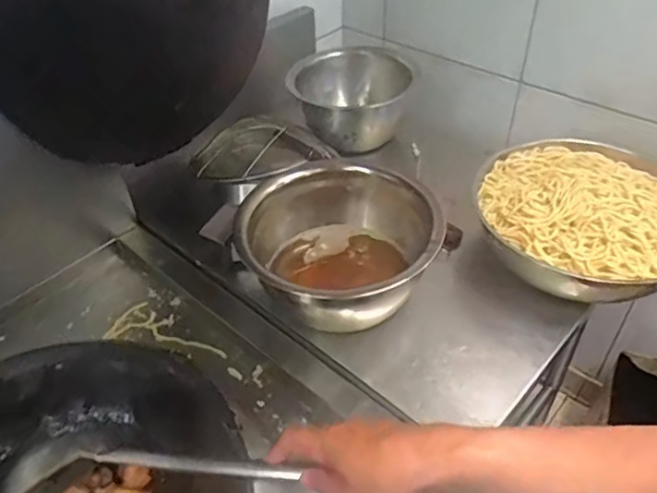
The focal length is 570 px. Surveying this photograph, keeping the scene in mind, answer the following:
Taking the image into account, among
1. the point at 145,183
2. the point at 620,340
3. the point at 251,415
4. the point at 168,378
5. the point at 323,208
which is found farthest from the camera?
the point at 620,340

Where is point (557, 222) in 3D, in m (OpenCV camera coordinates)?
(0.350, -0.037, 0.886)

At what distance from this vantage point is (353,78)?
132.9 cm

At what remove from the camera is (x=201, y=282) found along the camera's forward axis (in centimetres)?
101.6

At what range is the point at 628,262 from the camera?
0.84 m

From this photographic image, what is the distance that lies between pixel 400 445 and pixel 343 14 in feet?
4.30

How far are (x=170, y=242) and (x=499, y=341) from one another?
623mm

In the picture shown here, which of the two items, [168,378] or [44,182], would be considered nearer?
[168,378]

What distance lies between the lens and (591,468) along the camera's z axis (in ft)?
1.35

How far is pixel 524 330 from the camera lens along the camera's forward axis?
926 mm

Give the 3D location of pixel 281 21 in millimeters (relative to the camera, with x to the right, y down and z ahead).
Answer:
(-111, -533, 1350)

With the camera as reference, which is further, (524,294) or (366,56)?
(366,56)

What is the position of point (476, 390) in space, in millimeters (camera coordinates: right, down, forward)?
(210, 204, 819)

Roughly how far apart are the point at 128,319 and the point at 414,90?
877 mm

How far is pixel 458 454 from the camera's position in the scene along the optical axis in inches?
17.27

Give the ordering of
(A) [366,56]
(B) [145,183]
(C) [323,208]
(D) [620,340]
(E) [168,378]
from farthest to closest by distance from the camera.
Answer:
1. (D) [620,340]
2. (A) [366,56]
3. (B) [145,183]
4. (C) [323,208]
5. (E) [168,378]

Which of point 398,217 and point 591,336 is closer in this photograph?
point 398,217

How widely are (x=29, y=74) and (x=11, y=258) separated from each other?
364 millimetres

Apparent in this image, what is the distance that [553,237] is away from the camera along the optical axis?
34.59 inches

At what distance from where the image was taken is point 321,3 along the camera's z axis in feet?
5.00

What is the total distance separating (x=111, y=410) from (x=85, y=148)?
1.618ft

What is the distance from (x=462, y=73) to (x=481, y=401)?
0.83 meters

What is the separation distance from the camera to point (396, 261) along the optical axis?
1.01 m
